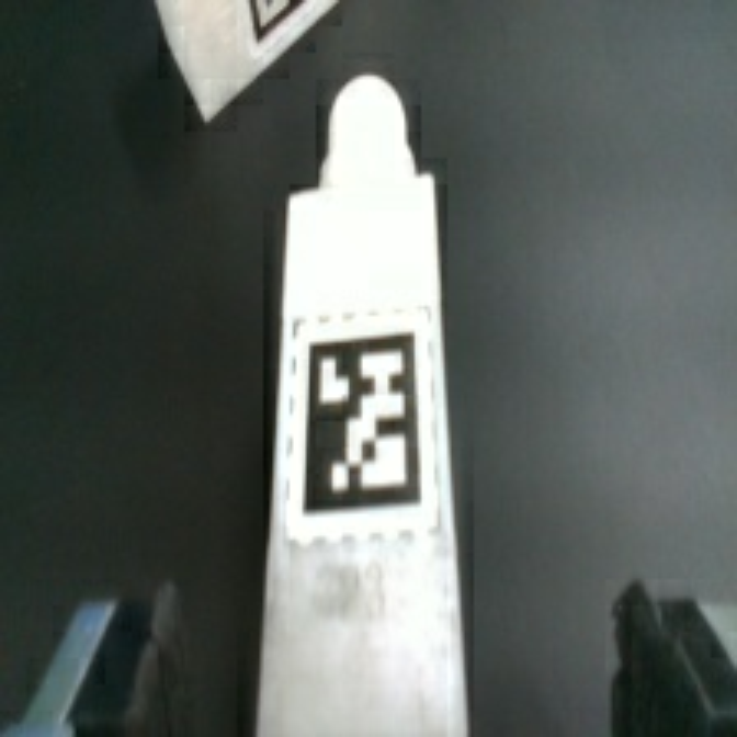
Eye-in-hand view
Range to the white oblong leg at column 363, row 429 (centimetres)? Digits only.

8.5

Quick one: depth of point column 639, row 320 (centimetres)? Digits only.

12.6

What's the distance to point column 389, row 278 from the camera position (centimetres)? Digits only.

9.5

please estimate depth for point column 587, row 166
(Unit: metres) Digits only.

0.143

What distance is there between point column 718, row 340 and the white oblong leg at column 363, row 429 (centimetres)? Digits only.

9.1

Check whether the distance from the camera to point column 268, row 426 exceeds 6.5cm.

yep

